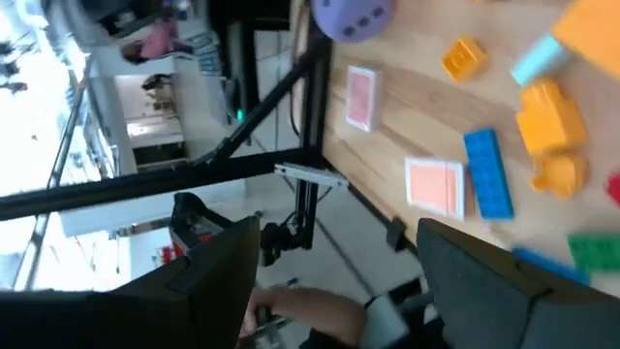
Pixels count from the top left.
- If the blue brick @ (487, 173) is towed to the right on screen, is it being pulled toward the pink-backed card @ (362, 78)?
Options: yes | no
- no
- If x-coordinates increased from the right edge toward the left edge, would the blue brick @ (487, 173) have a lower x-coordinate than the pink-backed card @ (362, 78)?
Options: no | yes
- yes
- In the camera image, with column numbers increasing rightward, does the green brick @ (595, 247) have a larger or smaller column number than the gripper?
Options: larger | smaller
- larger
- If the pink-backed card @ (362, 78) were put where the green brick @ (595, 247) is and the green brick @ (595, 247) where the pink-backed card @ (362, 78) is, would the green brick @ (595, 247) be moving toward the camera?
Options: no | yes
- no
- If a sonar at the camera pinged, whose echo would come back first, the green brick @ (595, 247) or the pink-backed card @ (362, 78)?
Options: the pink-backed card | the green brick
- the green brick
